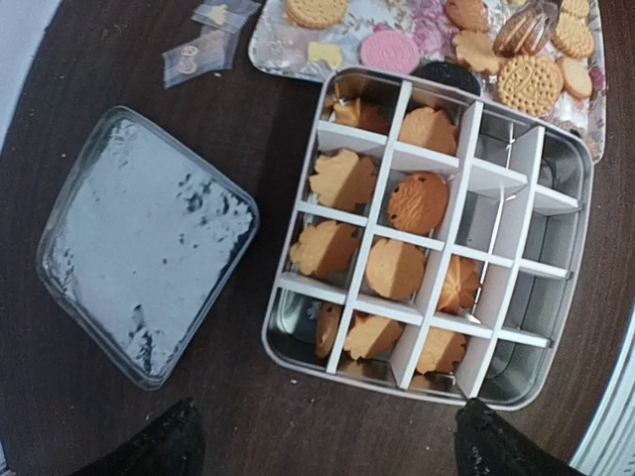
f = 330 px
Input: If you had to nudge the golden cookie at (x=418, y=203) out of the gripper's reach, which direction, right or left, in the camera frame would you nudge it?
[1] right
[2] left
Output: [1] right
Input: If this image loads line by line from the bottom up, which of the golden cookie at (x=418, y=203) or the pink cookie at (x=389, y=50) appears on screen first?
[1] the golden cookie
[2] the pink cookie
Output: [1] the golden cookie
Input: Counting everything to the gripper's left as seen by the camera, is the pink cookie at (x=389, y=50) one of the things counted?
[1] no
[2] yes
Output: [1] no
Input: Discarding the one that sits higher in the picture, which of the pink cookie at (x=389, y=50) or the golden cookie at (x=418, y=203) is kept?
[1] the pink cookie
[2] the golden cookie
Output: [2] the golden cookie
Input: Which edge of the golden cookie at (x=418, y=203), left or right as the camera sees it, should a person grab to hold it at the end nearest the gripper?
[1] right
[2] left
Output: [2] left
